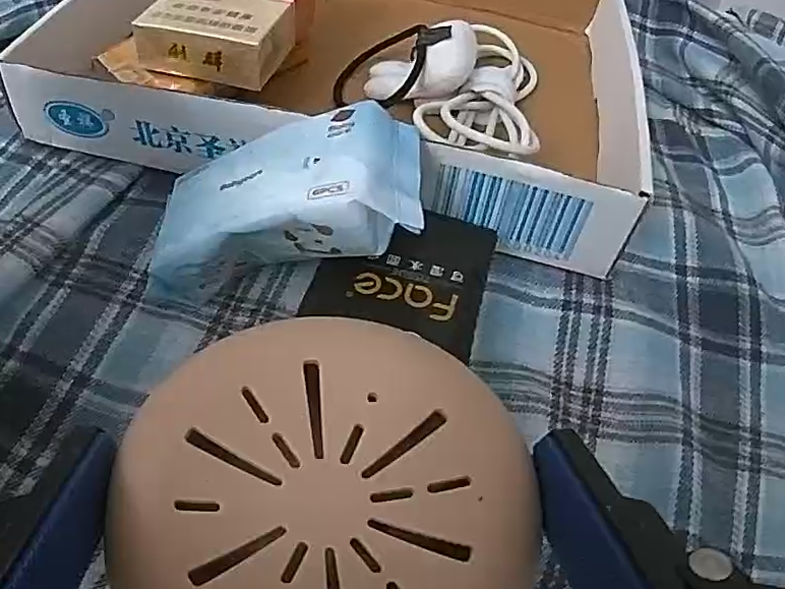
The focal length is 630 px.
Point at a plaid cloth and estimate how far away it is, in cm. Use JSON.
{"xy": [765, 370], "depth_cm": 17.1}
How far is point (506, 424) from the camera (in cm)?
11.1
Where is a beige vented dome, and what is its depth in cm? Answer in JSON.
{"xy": [323, 518], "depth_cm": 10.1}
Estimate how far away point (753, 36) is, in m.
0.248
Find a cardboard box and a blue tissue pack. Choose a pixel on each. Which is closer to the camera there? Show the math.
Cardboard box: pixel (572, 205), depth ≈ 17.8 cm
Blue tissue pack: pixel (323, 187), depth ≈ 15.3 cm
Comparison: 15.3 < 17.8
Closer to the camera: blue tissue pack
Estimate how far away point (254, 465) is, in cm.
10.7
